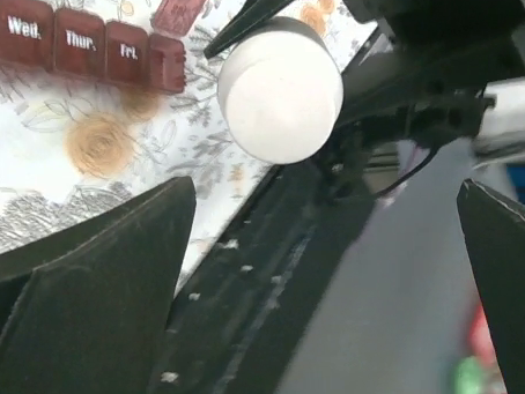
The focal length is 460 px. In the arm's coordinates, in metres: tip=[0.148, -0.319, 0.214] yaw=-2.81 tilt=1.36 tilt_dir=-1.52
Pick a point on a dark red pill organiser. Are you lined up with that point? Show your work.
Dark red pill organiser: at (17, 31)
Spot straight below the gripper: (68, 232)
Gap right in the picture ≈ -0.056 m
Gap up in the picture ≈ 0.095 m
Picture right, in the arm's axes = (cos(yaw), sin(yaw)) = (cos(-2.81), sin(-2.81)) = (-0.946, -0.326)
Picture up, in the arm's axes = (-sin(yaw), cos(yaw)) = (0.326, -0.946)
Move = gap right × picture right + gap up × picture up = -0.056 × (-0.946, -0.326) + 0.095 × (0.326, -0.946) = (0.084, -0.072) m
Target = tip + move = (0.148, -0.319) + (0.084, -0.072) = (0.232, -0.391) m
Length of the move = √(0.084² + (-0.072)²) = 0.111 m
Lined up (within 0.02 m)? 0.111 ≥ 0.02, so no
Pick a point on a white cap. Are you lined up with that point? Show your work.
White cap: at (279, 93)
Spot straight below the gripper: (68, 232)
Gap right in the picture ≈ -0.013 m, ignoring height (the point only appears right of the landing spot because of the viewpoint)
Gap up in the picture ≈ 0.033 m
Picture right, in the arm's axes = (cos(yaw), sin(yaw)) = (cos(-2.81), sin(-2.81)) = (-0.946, -0.326)
Picture up, in the arm's axes = (-sin(yaw), cos(yaw)) = (0.326, -0.946)
Move = gap right × picture right + gap up × picture up = -0.013 × (-0.946, -0.326) + 0.033 × (0.326, -0.946) = (0.023, -0.027) m
Target = tip + move = (0.148, -0.319) + (0.023, -0.027) = (0.171, -0.346) m
Length of the move = √(0.023² + (-0.027)²) = 0.035 m
Lined up (within 0.02 m)? 0.035 ≥ 0.02, so no
